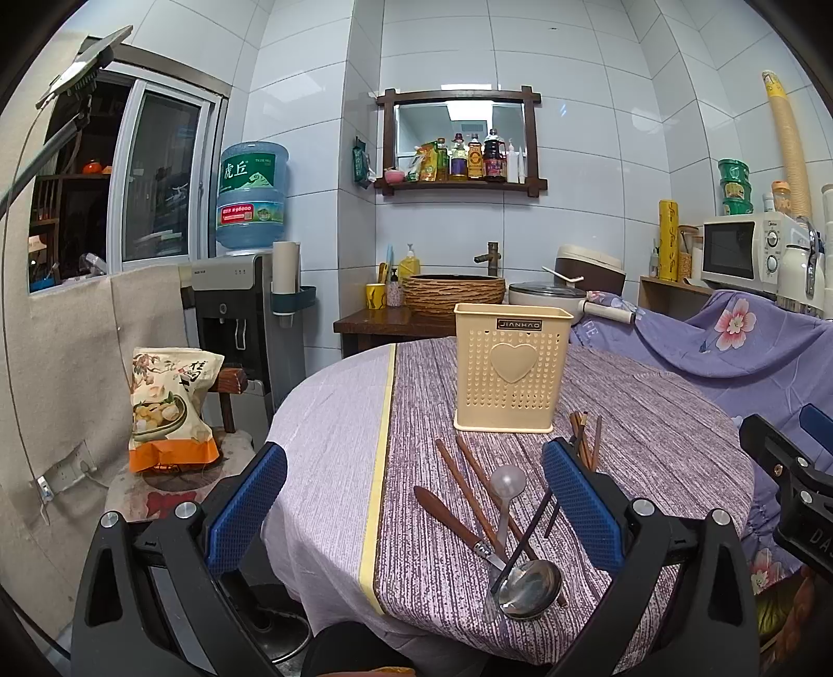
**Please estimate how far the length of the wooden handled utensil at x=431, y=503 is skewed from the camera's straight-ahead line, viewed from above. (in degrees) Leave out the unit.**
34

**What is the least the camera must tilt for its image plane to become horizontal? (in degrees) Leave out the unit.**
76

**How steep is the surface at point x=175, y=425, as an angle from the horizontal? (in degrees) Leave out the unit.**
47

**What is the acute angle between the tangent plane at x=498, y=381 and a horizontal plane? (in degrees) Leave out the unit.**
85

